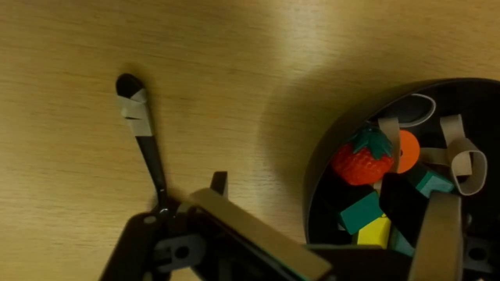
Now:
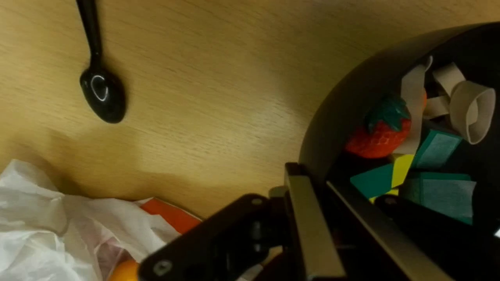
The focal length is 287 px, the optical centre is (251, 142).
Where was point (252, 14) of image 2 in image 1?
[309, 113]
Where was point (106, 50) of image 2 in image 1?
[170, 182]
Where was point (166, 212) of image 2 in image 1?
out of view
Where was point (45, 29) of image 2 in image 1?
[107, 180]
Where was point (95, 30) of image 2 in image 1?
[159, 168]
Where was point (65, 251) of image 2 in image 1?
out of view
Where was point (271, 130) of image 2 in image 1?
hidden
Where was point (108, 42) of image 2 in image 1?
[171, 175]
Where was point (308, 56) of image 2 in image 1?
hidden
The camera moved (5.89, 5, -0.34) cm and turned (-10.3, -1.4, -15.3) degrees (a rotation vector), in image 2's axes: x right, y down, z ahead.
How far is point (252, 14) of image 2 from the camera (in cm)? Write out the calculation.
Same point in image 1: (309, 113)
Lens distortion: small
Corrected for the turn = (309, 113) rotated by (10.3, 1.4, 15.3) degrees = (331, 78)
Parallax in x = 331 - 252 = 79 px
Pixels from centre = 331 - 251 = 80 px
Depth = (focal length × move right - pixels from centre × move ahead) / parallax = (287 × 5.89 - 80 × (-0.34)) / 79 = (1690.43 - (-27.2)) / 79 = 1717.63 / 79 = 21.7 cm
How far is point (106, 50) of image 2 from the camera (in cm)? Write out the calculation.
Same point in image 1: (170, 182)
Lens distortion: small
Corrected for the turn = (170, 182) rotated by (10.3, 1.4, 15.3) degrees = (177, 109)
Parallax in x = 177 - 106 = 71 px
Pixels from centre = 177 - 251 = -74 px
Depth = (focal length × move right - pixels from centre × move ahead) / parallax = (287 × 5.89 - (-74) × (-0.34)) / 71 = (1690.43 - 25.16) / 71 = 1665.27 / 71 = 23.5 cm
